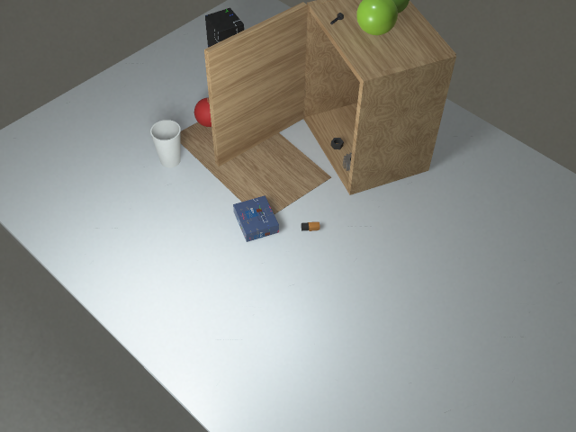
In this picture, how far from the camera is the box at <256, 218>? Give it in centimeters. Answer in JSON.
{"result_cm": 153}
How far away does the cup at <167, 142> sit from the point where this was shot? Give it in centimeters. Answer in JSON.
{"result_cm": 159}
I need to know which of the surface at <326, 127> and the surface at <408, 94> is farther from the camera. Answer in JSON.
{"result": "surface at <326, 127>"}
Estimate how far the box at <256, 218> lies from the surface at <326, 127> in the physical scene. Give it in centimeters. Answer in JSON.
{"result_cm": 33}
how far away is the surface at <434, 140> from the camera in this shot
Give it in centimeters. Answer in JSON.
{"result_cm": 159}
